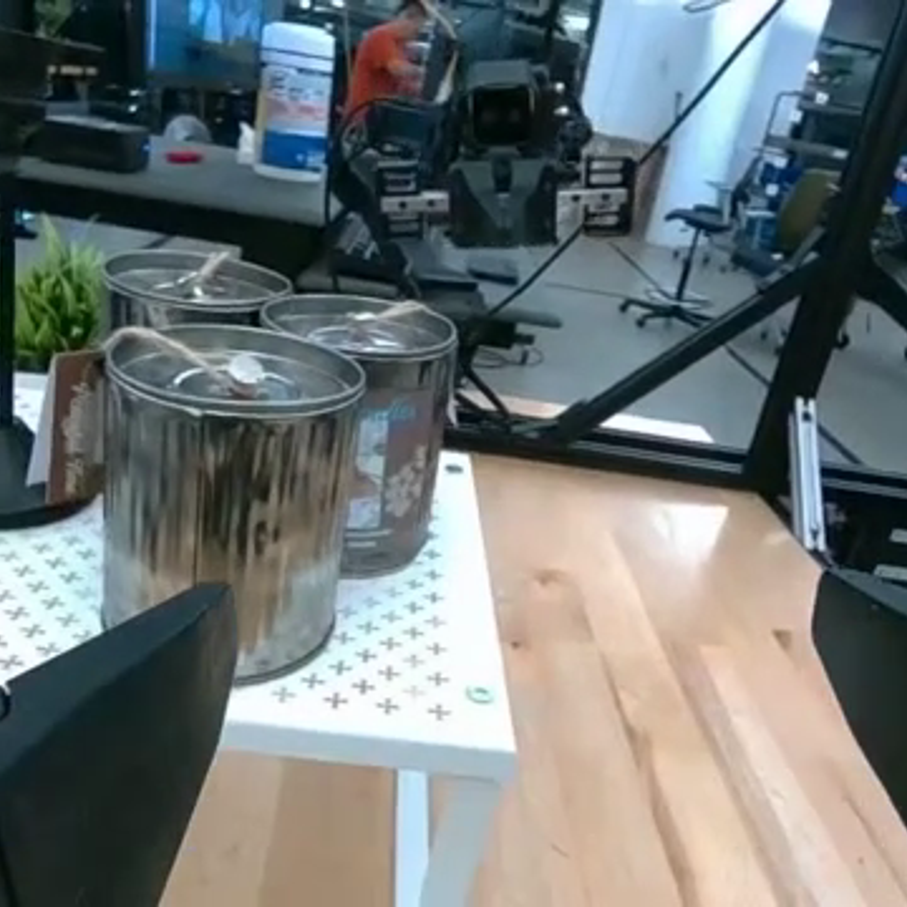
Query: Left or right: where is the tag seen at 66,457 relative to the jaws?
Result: left
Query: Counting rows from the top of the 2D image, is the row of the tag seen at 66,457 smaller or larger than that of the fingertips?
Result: Smaller.
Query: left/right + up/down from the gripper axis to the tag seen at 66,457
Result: 13.0 centimetres left, 3.0 centimetres down.
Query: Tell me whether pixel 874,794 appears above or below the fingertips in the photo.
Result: Below.
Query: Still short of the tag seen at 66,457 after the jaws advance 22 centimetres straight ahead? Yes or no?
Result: No.
